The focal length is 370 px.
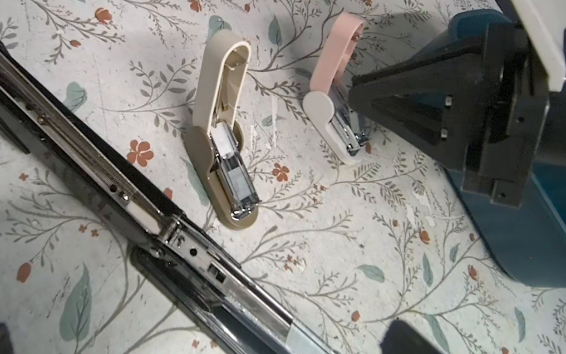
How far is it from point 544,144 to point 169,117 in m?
0.21

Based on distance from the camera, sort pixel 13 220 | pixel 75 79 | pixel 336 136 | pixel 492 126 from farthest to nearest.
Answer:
pixel 336 136
pixel 492 126
pixel 75 79
pixel 13 220

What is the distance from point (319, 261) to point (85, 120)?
0.578 ft

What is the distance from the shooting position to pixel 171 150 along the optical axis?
0.746 ft

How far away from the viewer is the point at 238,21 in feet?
0.98

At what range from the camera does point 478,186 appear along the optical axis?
0.821 ft

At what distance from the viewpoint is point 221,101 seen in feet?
0.69

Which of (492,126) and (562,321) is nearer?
(492,126)

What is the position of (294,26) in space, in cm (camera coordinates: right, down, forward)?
(0.8, -12.8, 33.9)

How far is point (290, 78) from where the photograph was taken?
31.4cm

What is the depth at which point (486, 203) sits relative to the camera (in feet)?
1.25

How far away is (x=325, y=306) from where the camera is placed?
0.27 metres

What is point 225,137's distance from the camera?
228 millimetres

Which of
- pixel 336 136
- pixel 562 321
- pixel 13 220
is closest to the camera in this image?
pixel 13 220

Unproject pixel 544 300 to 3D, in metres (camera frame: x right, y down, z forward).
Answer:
(0.231, 0.101, 0.428)

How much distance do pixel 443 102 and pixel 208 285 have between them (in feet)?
0.70

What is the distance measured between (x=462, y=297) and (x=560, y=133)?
0.16 meters

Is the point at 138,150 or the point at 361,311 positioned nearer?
the point at 138,150

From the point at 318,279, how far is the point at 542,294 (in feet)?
0.88

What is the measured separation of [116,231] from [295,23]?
0.24m

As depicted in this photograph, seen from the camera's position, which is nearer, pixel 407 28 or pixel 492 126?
pixel 492 126

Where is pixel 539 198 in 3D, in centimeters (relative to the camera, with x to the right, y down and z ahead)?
(18.8, 1.1, 34.4)

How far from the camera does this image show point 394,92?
0.26 metres
